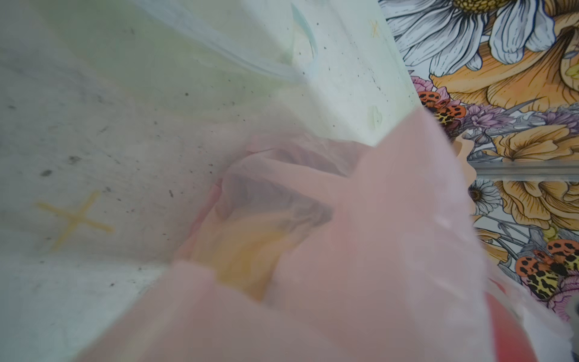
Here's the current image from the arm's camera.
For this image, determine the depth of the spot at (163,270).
13.5 centimetres

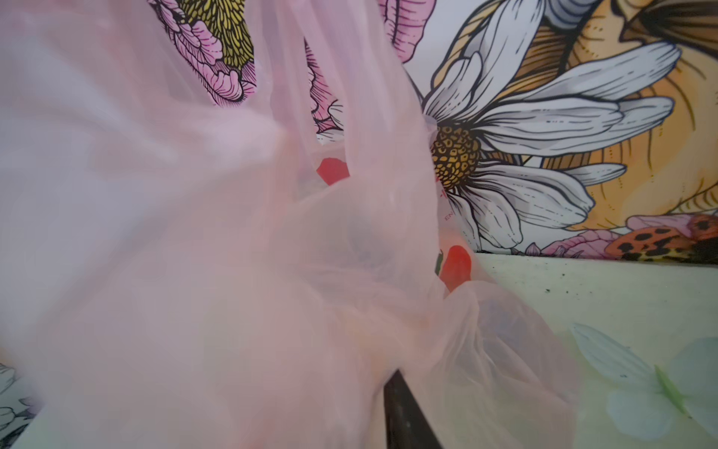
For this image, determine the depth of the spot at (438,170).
26.8 centimetres

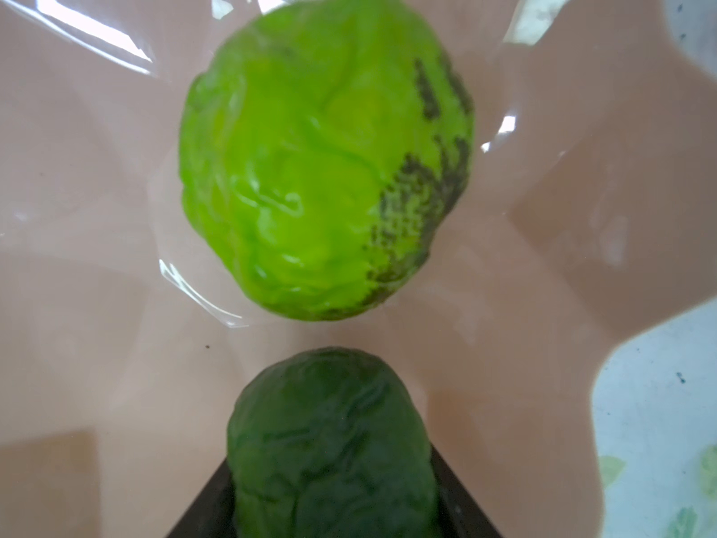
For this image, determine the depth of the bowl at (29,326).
8.9 centimetres

